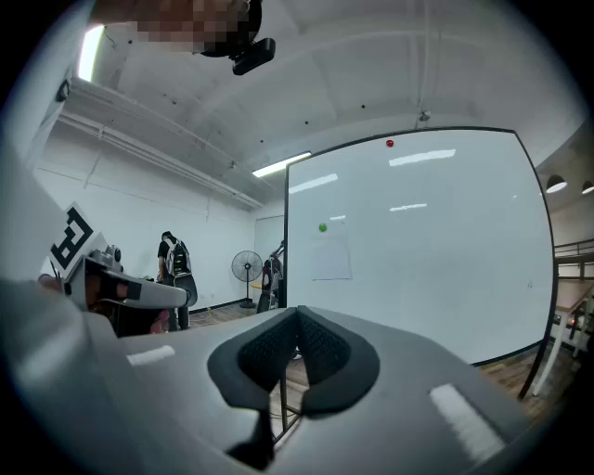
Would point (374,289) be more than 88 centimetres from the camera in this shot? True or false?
false
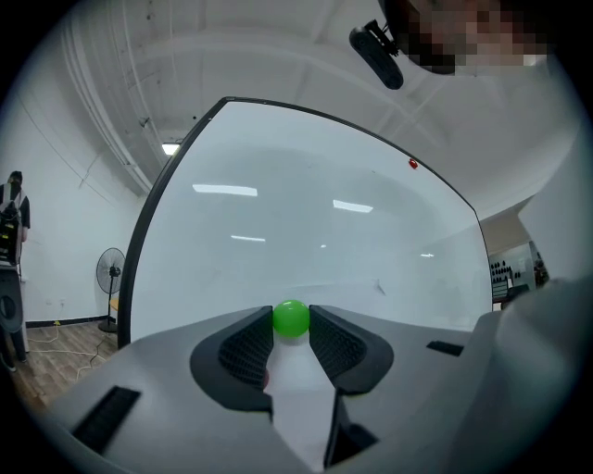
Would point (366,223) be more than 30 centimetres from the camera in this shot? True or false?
false
